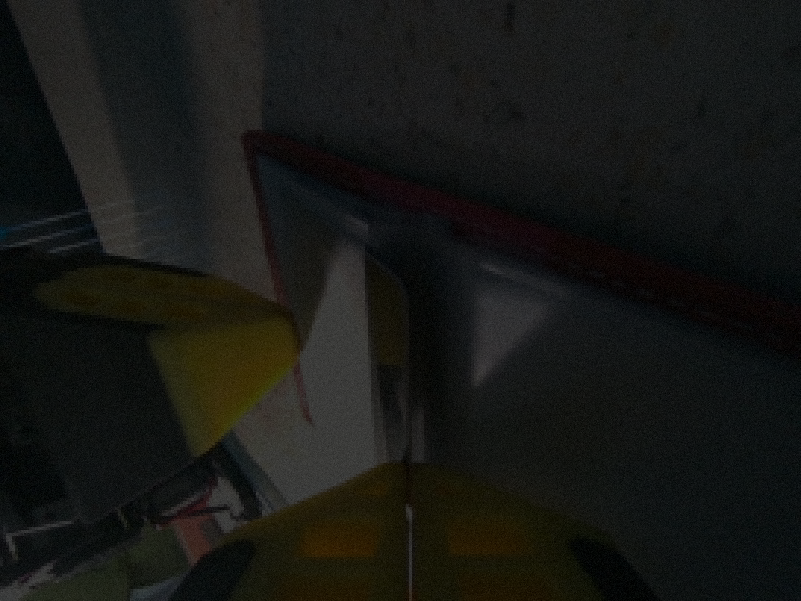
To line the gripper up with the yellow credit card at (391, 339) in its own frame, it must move 2.3 cm up.
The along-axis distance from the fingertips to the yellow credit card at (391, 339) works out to 1.7 cm.
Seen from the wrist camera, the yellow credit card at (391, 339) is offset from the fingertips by 0.4 cm left.
